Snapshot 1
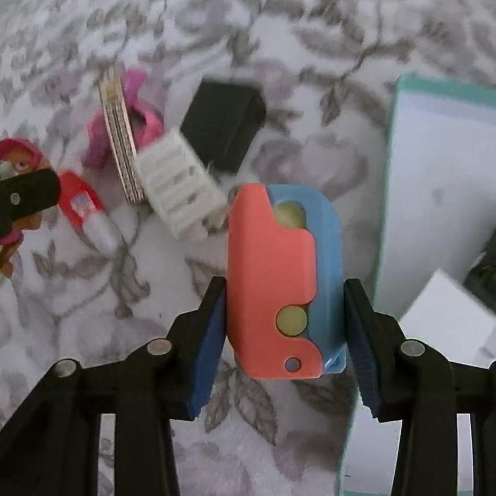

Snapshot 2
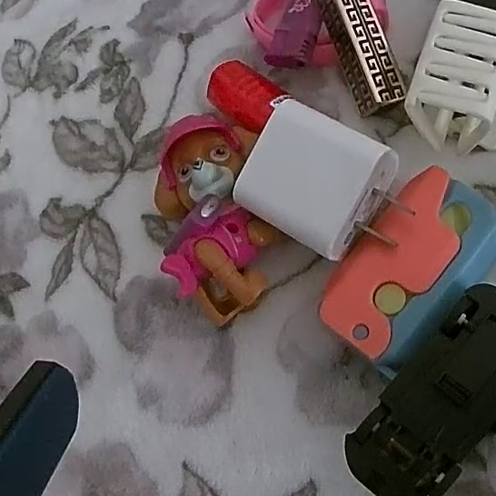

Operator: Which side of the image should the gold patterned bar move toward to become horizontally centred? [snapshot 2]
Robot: left
